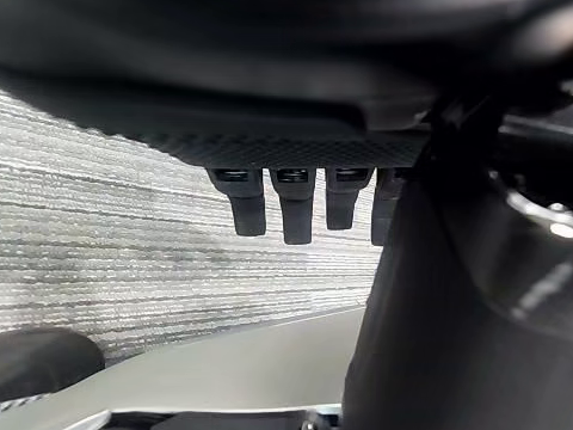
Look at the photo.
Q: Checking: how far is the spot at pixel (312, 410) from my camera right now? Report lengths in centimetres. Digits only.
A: 13.0
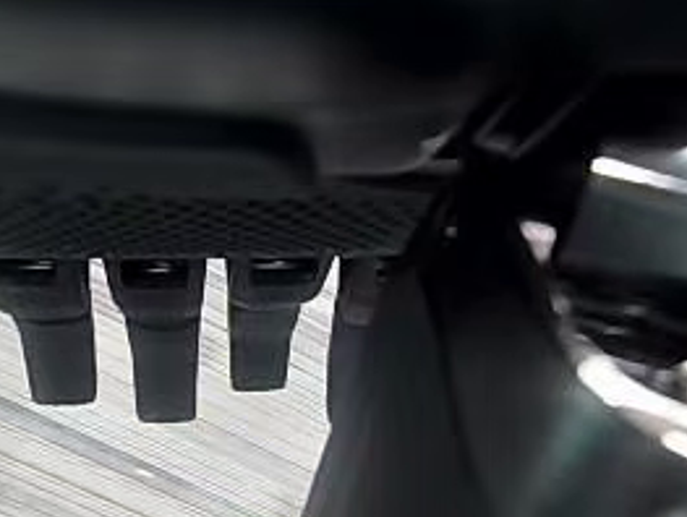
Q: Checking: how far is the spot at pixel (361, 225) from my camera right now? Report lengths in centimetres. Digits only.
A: 8.2
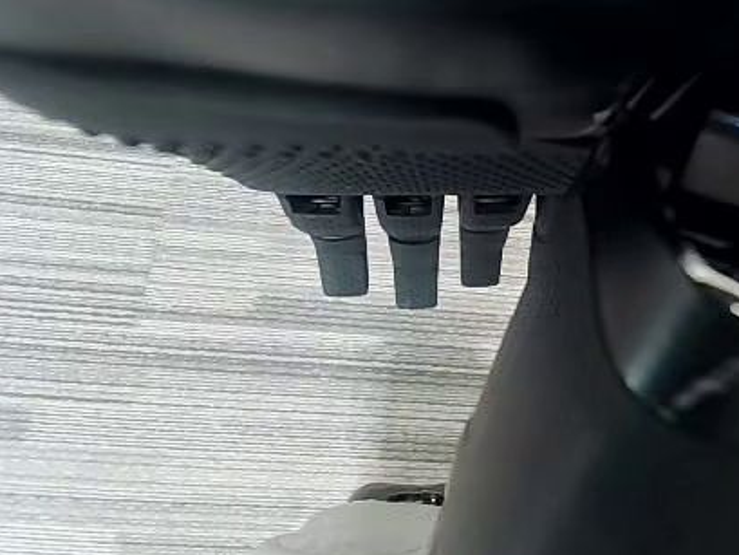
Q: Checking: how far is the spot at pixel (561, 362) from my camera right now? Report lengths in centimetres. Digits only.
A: 6.4
